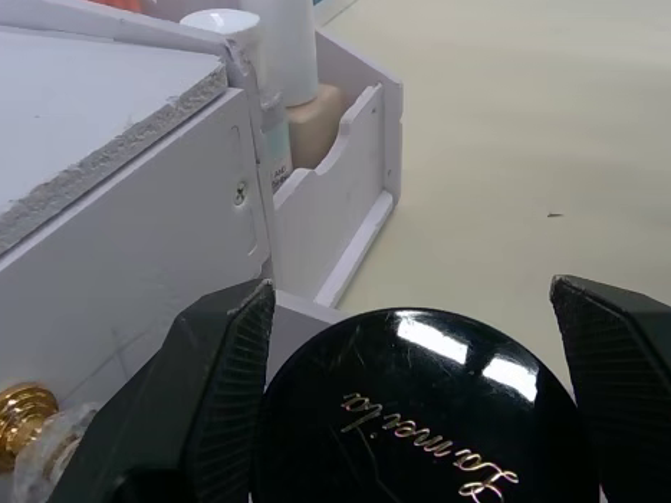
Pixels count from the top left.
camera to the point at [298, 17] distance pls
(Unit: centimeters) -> 19.9
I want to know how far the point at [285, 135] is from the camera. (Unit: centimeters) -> 19.8
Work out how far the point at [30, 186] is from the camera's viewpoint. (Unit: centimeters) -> 9.0
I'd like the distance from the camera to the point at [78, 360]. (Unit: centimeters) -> 10.0
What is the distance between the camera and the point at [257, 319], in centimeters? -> 8.3
